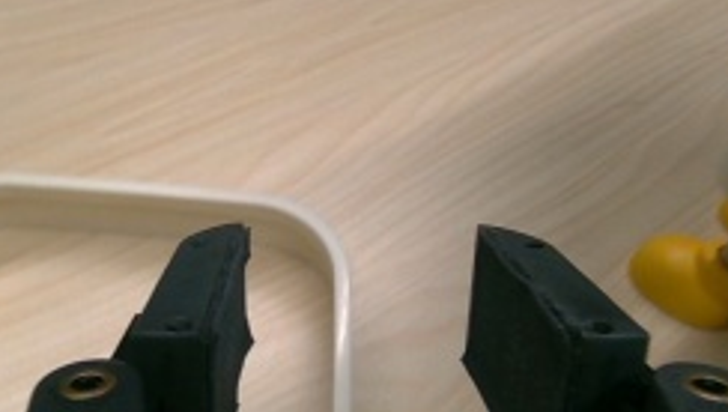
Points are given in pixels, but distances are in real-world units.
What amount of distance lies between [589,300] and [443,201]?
0.756 ft

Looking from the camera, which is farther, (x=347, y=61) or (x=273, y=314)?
(x=347, y=61)

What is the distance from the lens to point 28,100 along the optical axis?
32.3cm

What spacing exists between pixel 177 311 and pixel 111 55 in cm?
31.7

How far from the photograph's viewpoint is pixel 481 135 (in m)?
0.349

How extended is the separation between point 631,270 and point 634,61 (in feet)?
0.557

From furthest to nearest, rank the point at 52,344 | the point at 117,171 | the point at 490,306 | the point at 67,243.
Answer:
1. the point at 117,171
2. the point at 67,243
3. the point at 52,344
4. the point at 490,306

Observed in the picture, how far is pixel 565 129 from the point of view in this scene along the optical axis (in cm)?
36.1

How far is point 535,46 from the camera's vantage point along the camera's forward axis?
1.352ft

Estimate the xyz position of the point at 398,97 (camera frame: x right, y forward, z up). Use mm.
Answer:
(18, 362, 59)

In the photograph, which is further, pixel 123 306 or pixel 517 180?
pixel 517 180

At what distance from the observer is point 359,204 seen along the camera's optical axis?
305mm

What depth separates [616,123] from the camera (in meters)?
0.369

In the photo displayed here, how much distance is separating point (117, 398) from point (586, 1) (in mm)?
455

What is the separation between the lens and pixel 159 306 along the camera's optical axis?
80 mm

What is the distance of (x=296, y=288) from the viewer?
0.881 feet

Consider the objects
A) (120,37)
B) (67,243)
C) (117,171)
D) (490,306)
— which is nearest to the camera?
(490,306)

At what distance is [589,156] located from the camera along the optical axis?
13.73 inches

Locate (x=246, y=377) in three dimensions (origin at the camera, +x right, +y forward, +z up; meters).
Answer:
(-0.045, 0.238, -0.065)

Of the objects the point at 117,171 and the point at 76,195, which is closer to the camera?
the point at 76,195

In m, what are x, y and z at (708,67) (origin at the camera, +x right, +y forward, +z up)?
(0.209, 0.420, 0.084)

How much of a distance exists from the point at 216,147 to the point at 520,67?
0.617 ft

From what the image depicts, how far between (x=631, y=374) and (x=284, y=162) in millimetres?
254
